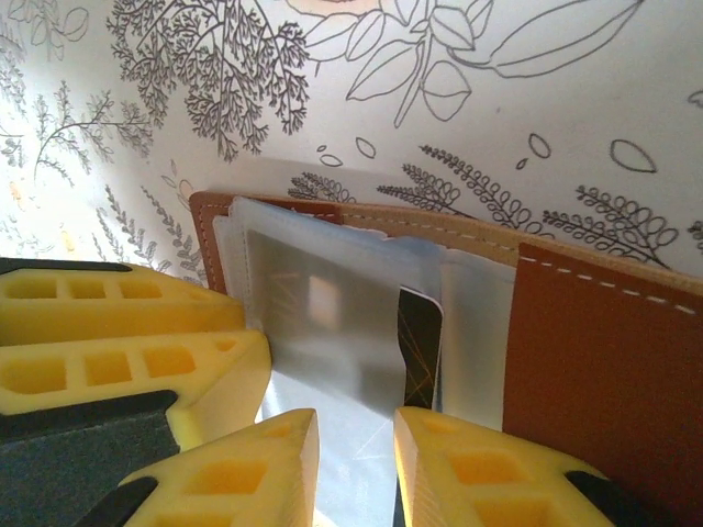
Measured from the camera, the dark credit card at (420, 346) is 8.8 centimeters away.
Measured from the camera, the plastic sleeves at (331, 331) is 10.3 centimeters away.
Measured from the camera, point (208, 475) is 6.8 centimeters away.
